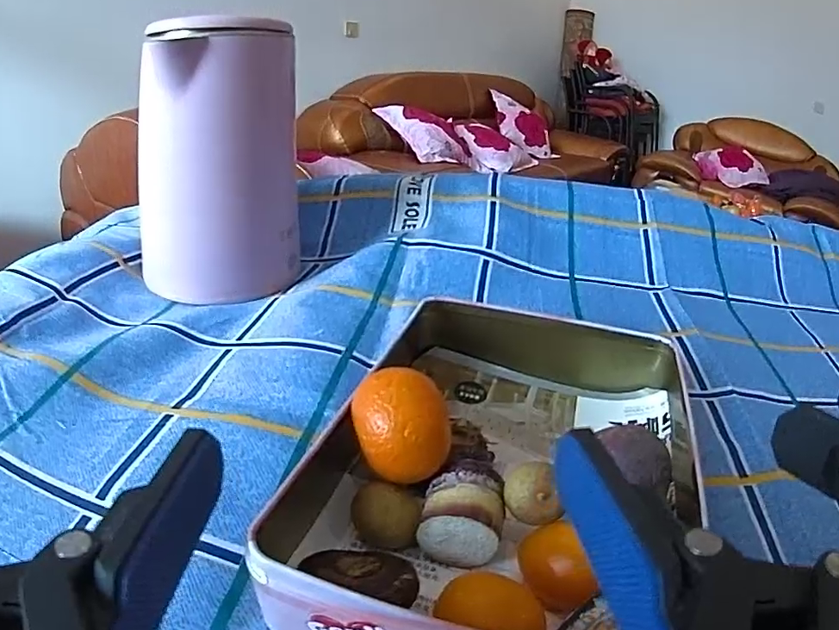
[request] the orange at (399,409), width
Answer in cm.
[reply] Maybe 3.7 cm.
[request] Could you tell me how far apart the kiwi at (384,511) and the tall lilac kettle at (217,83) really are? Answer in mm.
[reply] It comes to 292 mm.
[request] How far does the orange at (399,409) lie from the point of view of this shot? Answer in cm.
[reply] It's 19.6 cm away.
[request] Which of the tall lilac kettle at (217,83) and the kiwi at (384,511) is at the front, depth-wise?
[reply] It's the kiwi.
